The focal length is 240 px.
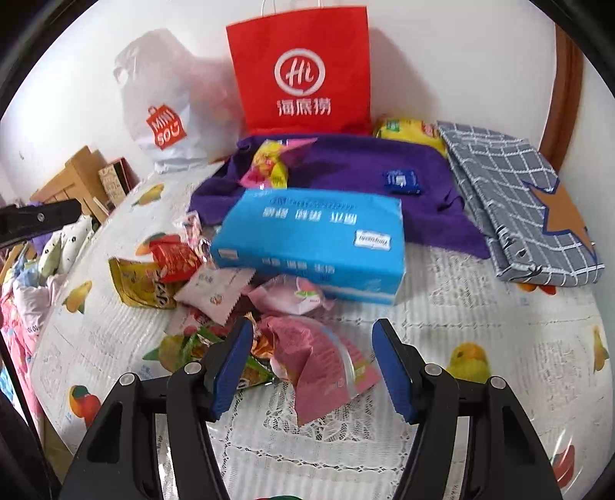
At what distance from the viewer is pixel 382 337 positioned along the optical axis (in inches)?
3.71

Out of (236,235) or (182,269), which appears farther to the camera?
(182,269)

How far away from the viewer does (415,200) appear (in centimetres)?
27.2

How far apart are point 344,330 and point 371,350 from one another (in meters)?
0.03

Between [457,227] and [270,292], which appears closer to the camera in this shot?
[270,292]

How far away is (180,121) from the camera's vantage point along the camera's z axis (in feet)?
1.08

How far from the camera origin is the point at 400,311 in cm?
19.0

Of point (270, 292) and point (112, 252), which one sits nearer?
point (270, 292)

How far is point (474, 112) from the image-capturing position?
337 millimetres

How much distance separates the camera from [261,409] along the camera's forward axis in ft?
0.47

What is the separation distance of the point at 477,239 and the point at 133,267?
35.5 cm

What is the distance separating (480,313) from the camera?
176 millimetres

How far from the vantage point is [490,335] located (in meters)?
0.16

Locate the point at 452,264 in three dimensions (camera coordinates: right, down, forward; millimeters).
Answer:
(146, 3, 215)

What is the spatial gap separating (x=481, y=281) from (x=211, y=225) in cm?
32.1

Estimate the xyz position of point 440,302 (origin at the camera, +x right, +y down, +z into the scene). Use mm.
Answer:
(116, 37, 190)

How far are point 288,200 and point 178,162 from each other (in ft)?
1.21
